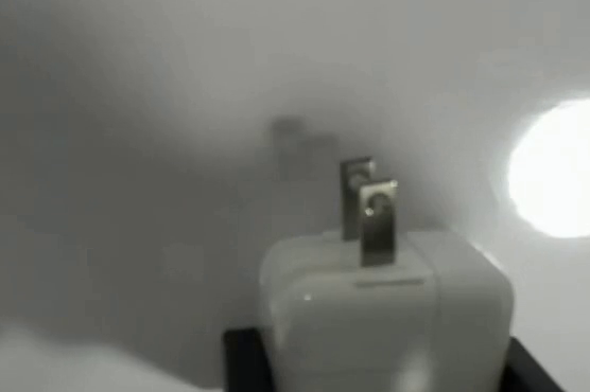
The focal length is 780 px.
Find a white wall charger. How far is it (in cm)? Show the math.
Position in the image: (386, 344)
Endpoints: (260, 318), (510, 318)
Size in the image = 510 - 260 = 250 px
Real size: about 4.5 cm
Distance = focal length * real size / size in the image = 780 * 4.5 / 250 = 14.0 cm
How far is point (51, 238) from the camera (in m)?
0.163
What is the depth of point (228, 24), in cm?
14.8
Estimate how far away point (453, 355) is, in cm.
14.3
